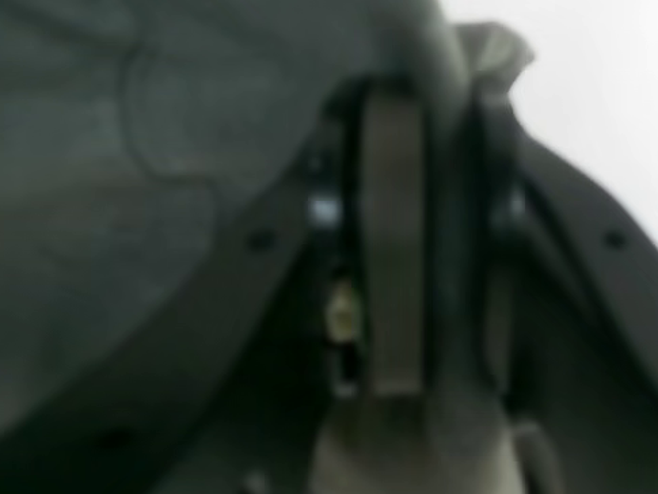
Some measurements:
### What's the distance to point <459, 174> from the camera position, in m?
Close to 0.100 m.

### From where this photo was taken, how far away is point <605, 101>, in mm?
It's about 309 mm away.

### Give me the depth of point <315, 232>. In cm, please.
The camera is 8.9 cm from point <315, 232>.

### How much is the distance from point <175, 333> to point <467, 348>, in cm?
About 4.4 cm, straight-line.

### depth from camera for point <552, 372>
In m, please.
0.087 m or so.

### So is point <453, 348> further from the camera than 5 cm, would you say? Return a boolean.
True

